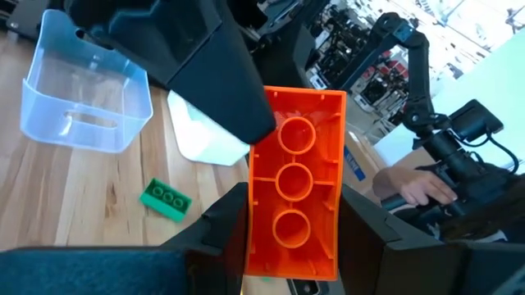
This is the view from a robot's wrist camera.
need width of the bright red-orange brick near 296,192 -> 3.2 centimeters wide.
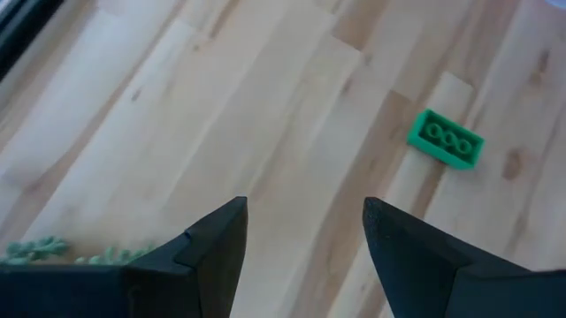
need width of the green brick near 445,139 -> 3.6 centimeters wide.
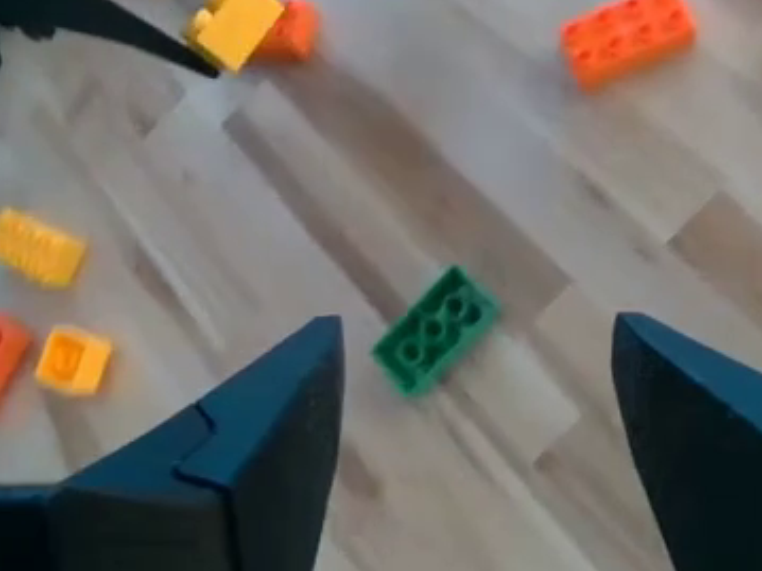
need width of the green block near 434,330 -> 3.5 centimeters wide.
